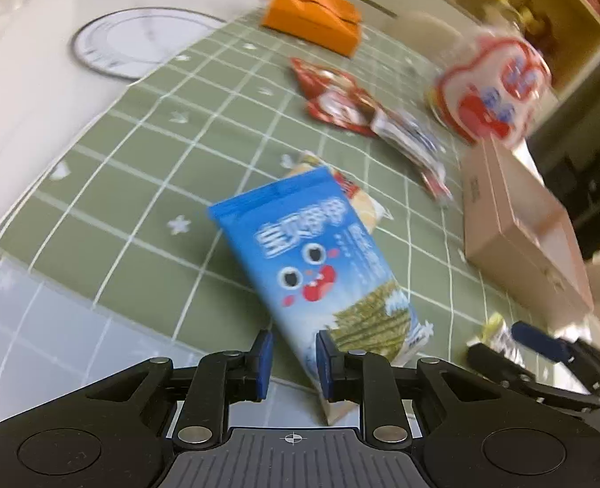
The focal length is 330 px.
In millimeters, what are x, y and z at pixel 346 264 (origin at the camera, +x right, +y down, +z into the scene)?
(28, 12, 197)

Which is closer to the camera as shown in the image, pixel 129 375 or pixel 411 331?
pixel 129 375

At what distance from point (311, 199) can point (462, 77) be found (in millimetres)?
388

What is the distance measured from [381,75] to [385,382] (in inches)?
21.10

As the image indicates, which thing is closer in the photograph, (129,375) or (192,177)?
(129,375)

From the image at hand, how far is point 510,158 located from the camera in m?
0.39

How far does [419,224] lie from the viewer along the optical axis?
30.5 cm

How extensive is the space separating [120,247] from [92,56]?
9.92 inches

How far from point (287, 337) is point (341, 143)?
0.717 feet

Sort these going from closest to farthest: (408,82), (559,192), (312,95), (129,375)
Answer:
1. (129,375)
2. (312,95)
3. (408,82)
4. (559,192)

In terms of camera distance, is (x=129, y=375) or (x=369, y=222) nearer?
(x=129, y=375)

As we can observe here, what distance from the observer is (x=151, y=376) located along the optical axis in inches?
3.09

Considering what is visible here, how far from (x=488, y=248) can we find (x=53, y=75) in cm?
46.9

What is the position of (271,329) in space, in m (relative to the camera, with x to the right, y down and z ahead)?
(-0.017, 0.051, 0.192)

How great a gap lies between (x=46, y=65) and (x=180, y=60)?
0.506 feet

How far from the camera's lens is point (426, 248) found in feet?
0.95

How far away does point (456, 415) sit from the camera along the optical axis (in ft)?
0.20

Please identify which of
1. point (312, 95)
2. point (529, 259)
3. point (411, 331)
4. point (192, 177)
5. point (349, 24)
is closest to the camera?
point (411, 331)

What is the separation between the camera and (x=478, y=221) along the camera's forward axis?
317 mm

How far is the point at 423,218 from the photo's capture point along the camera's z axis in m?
0.31

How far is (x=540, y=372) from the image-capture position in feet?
0.90

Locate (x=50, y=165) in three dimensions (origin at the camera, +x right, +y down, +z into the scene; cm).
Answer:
(-17.8, -5.9, 18.3)

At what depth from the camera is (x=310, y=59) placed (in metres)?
0.42
